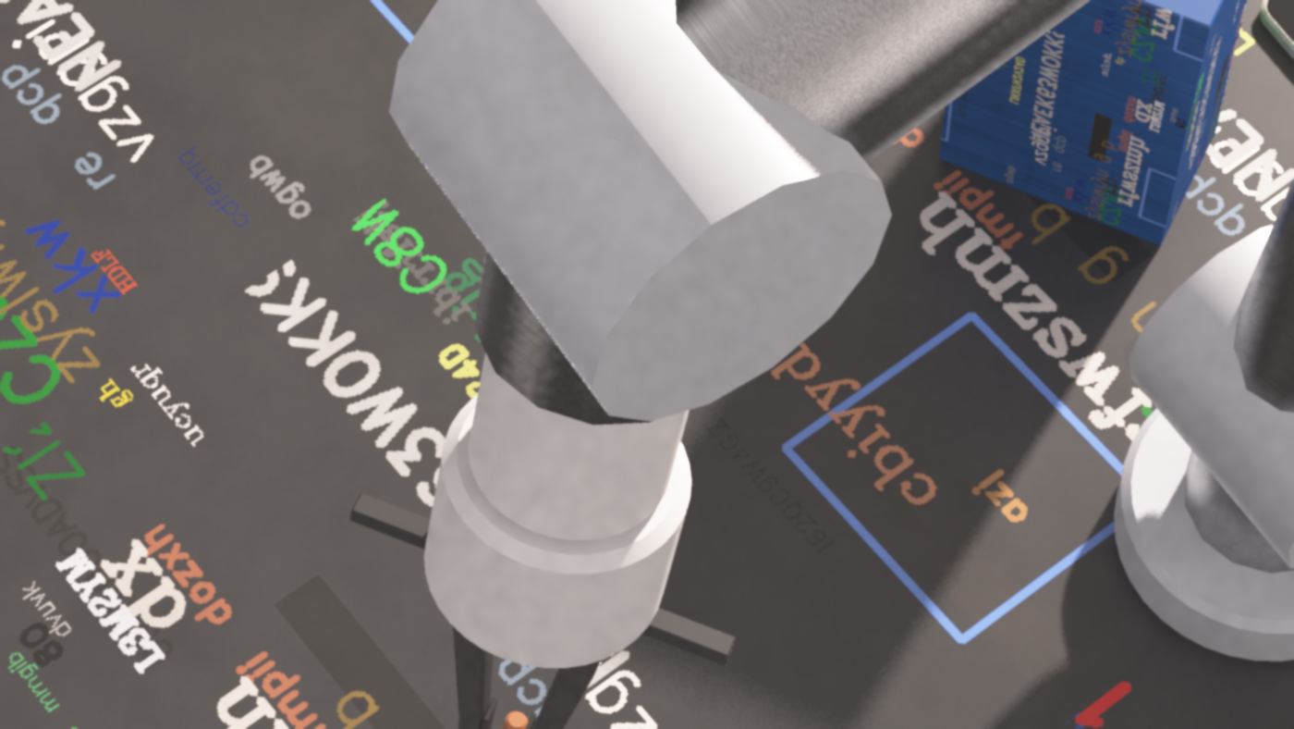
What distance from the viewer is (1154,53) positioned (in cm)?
140.9

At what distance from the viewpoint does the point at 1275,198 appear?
5.049 feet

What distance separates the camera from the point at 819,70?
34.68 inches

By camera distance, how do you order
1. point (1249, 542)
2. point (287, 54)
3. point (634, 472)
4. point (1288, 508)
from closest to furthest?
1. point (634, 472)
2. point (1288, 508)
3. point (1249, 542)
4. point (287, 54)

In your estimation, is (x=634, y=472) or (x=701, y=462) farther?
(x=701, y=462)

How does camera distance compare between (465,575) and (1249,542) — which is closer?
(465,575)

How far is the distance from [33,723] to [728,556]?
0.991ft

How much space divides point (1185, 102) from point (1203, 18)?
0.057m

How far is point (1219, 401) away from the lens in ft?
4.334

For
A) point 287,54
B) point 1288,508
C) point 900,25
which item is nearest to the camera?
point 900,25

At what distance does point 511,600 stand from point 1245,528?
1.515 ft

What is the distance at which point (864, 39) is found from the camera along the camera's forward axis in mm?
881

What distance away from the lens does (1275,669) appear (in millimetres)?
1424

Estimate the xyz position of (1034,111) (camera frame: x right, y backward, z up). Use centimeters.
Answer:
(17.0, -148.5, 11.1)

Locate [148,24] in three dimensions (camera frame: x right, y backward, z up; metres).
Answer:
(-0.235, -1.596, 0.160)

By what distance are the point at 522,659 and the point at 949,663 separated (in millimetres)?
424

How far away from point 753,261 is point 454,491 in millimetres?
169

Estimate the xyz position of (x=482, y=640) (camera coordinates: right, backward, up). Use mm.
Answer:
(-50, -1040, -85)

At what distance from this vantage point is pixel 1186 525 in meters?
1.419

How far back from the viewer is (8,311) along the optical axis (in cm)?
152.0

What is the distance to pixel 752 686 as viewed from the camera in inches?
56.07

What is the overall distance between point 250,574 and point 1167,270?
43.0 centimetres

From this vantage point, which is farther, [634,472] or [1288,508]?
[1288,508]
